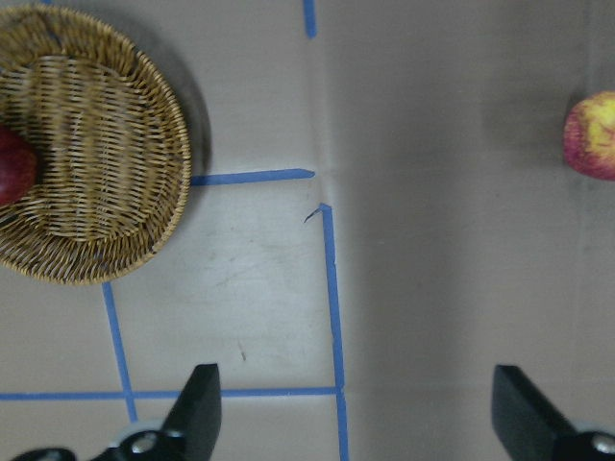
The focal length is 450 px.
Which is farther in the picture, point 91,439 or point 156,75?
point 91,439

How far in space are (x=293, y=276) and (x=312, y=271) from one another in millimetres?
20

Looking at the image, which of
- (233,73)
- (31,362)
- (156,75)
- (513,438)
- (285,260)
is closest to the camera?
(513,438)

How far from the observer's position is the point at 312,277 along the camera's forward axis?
0.441 m

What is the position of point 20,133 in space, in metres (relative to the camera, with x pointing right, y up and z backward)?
(-0.274, 0.089, -0.415)

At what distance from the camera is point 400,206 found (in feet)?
1.374

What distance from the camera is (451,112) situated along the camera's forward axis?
39.5cm

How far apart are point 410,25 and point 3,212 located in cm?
41.3

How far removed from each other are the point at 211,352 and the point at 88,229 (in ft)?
0.573

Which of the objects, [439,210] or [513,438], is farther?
[439,210]

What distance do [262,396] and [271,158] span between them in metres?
0.252

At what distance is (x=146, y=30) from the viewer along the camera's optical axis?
15.44 inches

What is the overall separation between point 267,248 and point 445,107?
0.685 feet

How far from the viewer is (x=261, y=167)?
0.418m

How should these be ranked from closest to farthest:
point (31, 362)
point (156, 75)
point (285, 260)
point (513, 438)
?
point (513, 438) → point (156, 75) → point (285, 260) → point (31, 362)

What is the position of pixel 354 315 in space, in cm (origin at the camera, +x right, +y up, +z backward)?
(3.8, -8.5, -44.8)

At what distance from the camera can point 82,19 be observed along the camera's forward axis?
360mm

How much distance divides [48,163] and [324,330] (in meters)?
0.310

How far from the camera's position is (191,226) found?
17.20 inches

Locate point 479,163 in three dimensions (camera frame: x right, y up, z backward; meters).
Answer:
(0.147, 0.060, -0.404)

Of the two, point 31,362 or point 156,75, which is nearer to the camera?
point 156,75

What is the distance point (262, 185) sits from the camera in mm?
422

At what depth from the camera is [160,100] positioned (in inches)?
15.05
